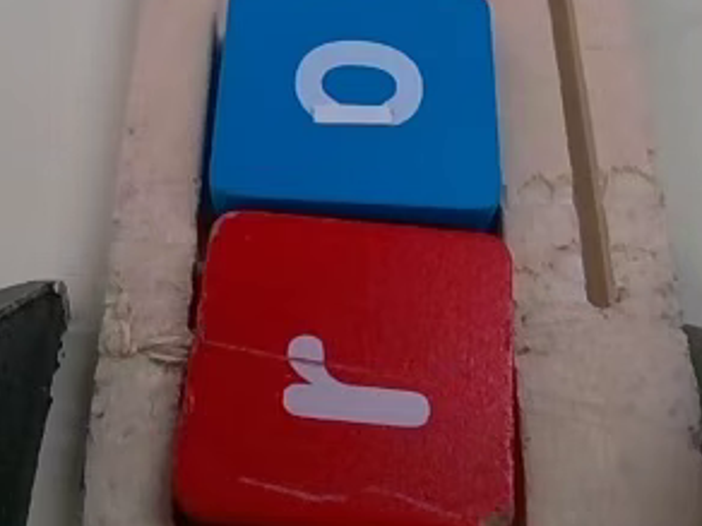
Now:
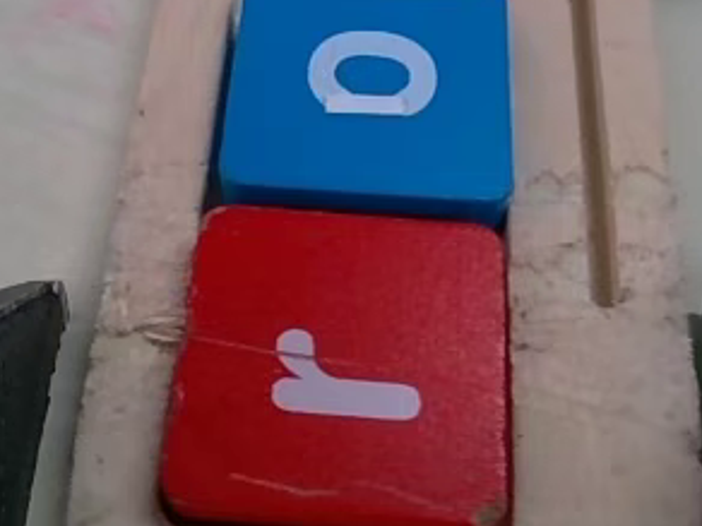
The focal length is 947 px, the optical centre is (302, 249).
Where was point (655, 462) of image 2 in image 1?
moved
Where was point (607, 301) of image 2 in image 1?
moved
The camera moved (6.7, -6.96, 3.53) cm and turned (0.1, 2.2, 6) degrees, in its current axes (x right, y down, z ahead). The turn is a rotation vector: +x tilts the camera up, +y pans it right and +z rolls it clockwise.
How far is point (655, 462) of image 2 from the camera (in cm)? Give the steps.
Same point in image 1: it moved, so can't triangulate
Depth ≈ 9.0 cm
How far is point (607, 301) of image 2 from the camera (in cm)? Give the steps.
Same point in image 1: it moved, so can't triangulate
Depth ≈ 9.8 cm
